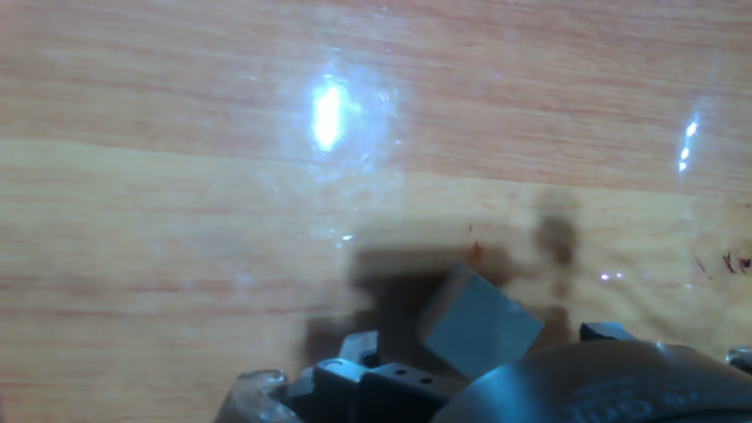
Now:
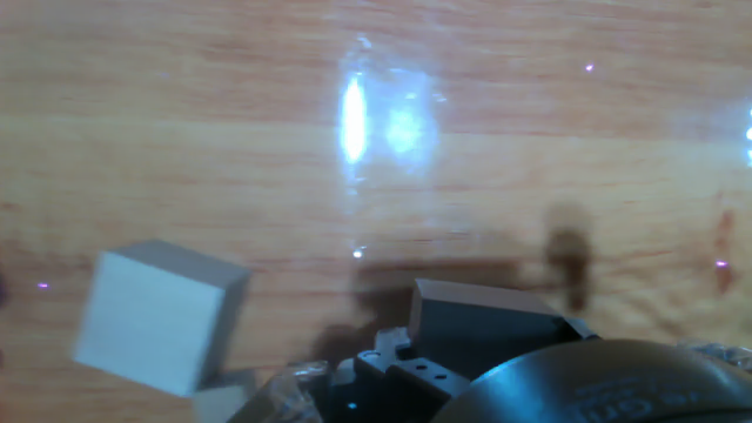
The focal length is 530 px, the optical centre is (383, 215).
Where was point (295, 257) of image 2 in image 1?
[48, 275]
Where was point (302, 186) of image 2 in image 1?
[56, 203]
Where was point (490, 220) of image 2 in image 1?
[249, 244]
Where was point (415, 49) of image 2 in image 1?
[176, 72]
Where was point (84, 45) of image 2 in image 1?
out of view
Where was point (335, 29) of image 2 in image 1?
[93, 48]
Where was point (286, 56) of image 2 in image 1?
[42, 72]
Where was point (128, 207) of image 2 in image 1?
out of view
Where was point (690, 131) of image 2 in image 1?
[444, 166]
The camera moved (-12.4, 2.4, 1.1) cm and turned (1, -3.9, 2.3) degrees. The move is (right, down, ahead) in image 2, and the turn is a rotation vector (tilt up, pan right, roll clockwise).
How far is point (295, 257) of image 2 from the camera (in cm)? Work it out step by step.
Same point in image 1: (48, 275)
Lens distortion: small
Without the rotation = (48, 275) rotated by (-1, 3.9, -2.3) degrees = (98, 294)
Parallax in x = 98 - 295 = -197 px
Pixels from centre = 98 - 383 = -285 px
Depth = (focal length * move right - pixels from centre * move ahead) / parallax = (530 * (-12.4) - (-285) * 1.1) / (-197) = (-6572 - (-313.5)) / (-197) = -6258.5 / (-197) = 31.8 cm
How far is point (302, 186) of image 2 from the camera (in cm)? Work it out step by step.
Same point in image 1: (56, 203)
Lens distortion: small
Without the rotation = (56, 203) rotated by (-1, 3.9, -2.3) degrees = (104, 224)
Parallax in x = 104 - 302 = -198 px
Pixels from centre = 104 - 383 = -279 px
Depth = (focal length * move right - pixels from centre * move ahead) / parallax = (530 * (-12.4) - (-279) * 1.1) / (-198) = (-6572 - (-306.9)) / (-198) = -6265.1 / (-198) = 31.6 cm
